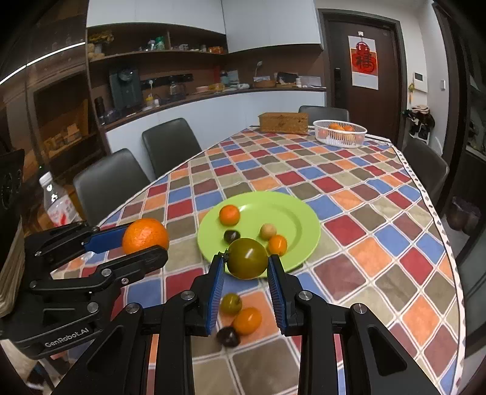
The green tomato at pixel x=248, y=258 — how wide is it in reality?
I'd put it at 24 mm.

Which is nearest the camera out of the plate at pixel x=285, y=212 and the dark fruit at pixel x=227, y=336?
The dark fruit is the nearer one.

Estimate how far from the lens the orange tomato at pixel x=248, y=320 is.
I'd say 189 mm.

What depth would a depth sensor at the camera report for the tan fruit at pixel x=267, y=230?
The camera is 309 mm from the tan fruit at pixel x=267, y=230.

